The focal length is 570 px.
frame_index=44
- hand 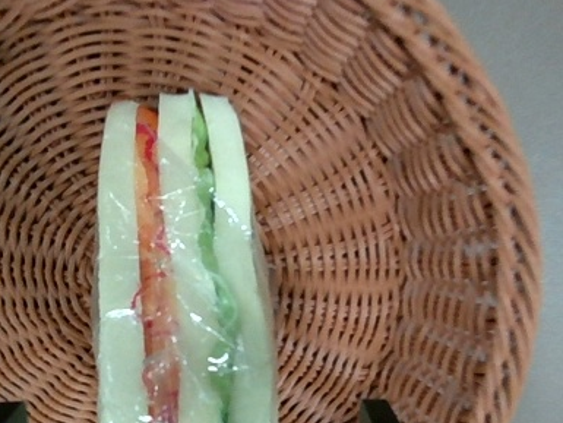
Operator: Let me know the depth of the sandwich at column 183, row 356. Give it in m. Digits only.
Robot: 0.153
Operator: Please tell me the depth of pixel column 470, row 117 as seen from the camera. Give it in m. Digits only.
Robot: 0.187
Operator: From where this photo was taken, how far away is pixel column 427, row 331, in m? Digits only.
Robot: 0.231
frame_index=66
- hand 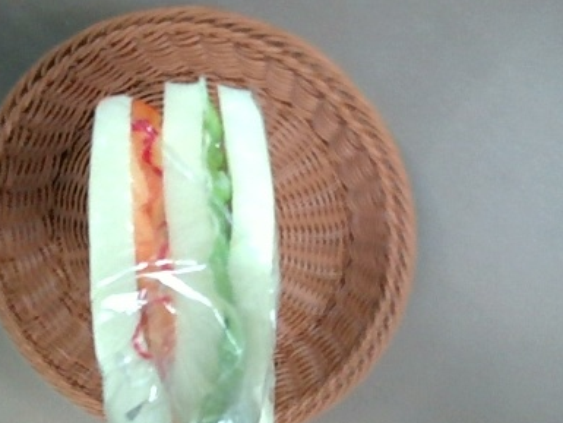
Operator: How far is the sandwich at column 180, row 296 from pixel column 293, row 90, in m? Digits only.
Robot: 0.267
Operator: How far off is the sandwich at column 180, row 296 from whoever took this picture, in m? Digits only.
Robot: 0.118
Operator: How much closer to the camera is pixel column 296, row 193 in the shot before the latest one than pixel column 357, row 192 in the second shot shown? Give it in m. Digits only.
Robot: 0.152
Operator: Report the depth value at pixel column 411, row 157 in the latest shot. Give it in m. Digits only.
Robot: 0.402
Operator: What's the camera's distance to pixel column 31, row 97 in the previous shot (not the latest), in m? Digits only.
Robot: 0.230
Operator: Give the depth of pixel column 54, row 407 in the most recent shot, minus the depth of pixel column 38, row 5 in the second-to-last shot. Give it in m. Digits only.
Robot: 0.251
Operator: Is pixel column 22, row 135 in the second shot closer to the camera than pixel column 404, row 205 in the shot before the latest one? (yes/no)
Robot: No
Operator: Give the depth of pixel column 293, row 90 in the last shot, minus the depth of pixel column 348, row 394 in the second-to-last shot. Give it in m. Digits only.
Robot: 0.114
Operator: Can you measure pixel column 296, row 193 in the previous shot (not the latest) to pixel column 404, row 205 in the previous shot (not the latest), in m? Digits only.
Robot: 0.044
